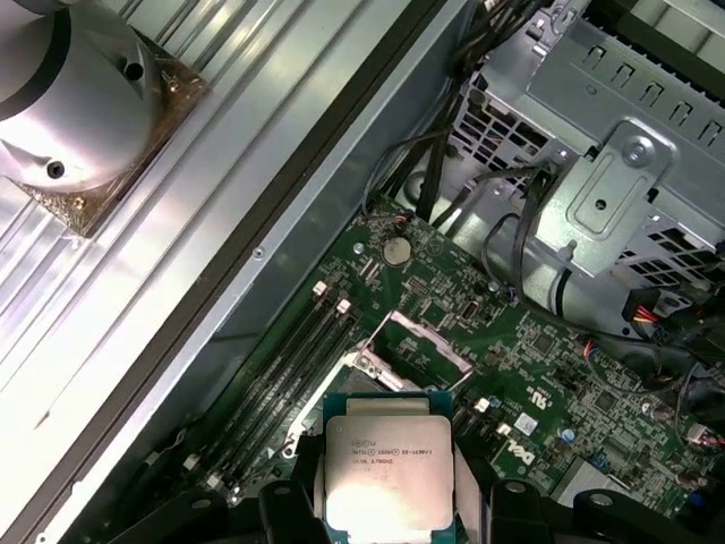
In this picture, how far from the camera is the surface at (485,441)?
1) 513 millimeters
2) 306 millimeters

2) 306 millimeters

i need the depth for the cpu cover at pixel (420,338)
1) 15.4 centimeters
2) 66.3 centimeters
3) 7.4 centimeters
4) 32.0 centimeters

4) 32.0 centimeters

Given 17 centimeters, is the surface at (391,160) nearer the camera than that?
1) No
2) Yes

1) No

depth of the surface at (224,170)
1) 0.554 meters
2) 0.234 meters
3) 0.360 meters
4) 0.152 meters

3) 0.360 meters

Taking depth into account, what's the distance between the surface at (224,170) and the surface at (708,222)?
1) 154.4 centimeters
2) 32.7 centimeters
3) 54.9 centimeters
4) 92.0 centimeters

2) 32.7 centimeters

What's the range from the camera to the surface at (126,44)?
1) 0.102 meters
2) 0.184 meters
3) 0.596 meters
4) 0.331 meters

4) 0.331 meters

